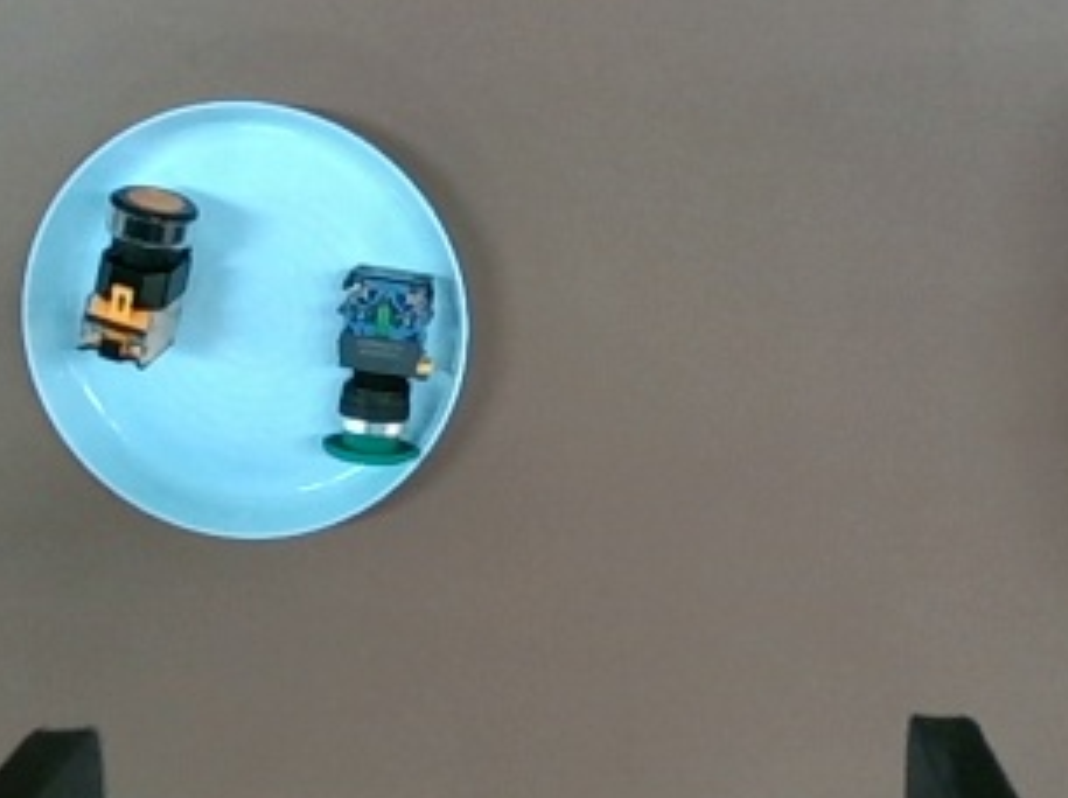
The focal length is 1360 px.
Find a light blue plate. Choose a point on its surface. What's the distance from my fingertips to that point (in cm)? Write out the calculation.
Where the fingertips would meet: at (513, 748), depth ≈ 16.4 cm
Light blue plate: at (204, 439), depth ≈ 58.5 cm
Ahead = object depth - fingertip depth = 58.5 - 16.4 = 42.1 cm
Right of the fingertips ≈ -16.0 cm
Down from the fingertips ≈ 2.6 cm
Distance = √(ahead² + right² + down²) = √(42.1² + (-16.0)² + 2.6²) = 45.1 cm
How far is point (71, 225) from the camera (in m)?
0.56
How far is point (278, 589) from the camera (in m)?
0.59
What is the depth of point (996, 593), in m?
0.59
